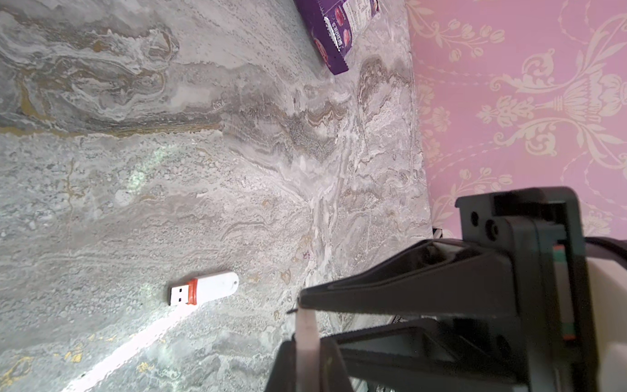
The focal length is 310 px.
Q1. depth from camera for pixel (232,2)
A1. Pixel (232,2) sits about 252 millimeters away.

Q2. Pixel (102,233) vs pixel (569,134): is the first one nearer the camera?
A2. Yes

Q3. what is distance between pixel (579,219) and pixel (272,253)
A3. About 229 millimeters apart.

